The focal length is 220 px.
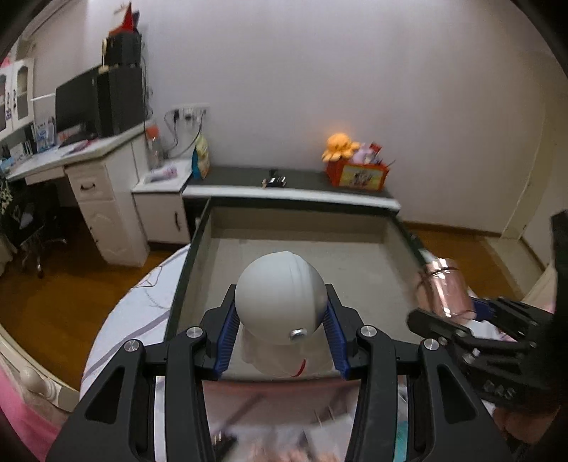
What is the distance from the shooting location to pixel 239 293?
0.339 ft

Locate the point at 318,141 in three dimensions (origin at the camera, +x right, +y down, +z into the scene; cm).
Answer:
(24.4, -56.1, 124.3)

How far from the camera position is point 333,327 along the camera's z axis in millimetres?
86

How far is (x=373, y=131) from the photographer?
46.87 inches

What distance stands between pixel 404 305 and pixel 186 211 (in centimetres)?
109.8

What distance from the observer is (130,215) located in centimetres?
97.4

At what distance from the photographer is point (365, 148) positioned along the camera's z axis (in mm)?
1127

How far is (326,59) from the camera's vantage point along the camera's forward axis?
0.918 m

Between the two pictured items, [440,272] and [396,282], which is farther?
[396,282]

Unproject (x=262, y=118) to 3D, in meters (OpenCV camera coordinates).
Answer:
(-0.097, -0.667, 1.146)

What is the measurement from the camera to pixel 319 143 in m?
1.249

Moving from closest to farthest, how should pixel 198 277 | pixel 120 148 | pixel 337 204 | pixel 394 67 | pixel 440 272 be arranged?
pixel 440 272 < pixel 198 277 < pixel 337 204 < pixel 120 148 < pixel 394 67

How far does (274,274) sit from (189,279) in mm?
135

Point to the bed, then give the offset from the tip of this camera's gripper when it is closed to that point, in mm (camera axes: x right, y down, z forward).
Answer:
[142, 305], offset (-158, 49, 78)

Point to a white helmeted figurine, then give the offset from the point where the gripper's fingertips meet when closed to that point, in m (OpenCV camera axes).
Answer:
(280,301), offset (0.001, -0.003, -0.032)

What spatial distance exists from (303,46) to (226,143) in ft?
2.470

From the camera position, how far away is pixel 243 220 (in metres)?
0.316

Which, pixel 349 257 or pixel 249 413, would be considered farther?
pixel 349 257

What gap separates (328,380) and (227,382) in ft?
0.236

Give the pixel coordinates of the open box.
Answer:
(301,248)
